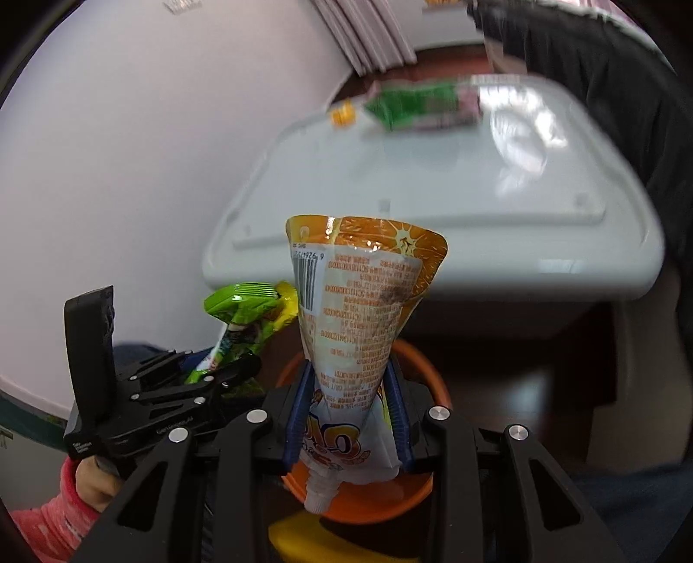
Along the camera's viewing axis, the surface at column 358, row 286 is 90 millimeters out.
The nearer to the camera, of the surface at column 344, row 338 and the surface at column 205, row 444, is the surface at column 205, row 444.
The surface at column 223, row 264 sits 404 millimeters from the camera.
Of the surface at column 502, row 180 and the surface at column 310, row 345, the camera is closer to the surface at column 310, row 345.
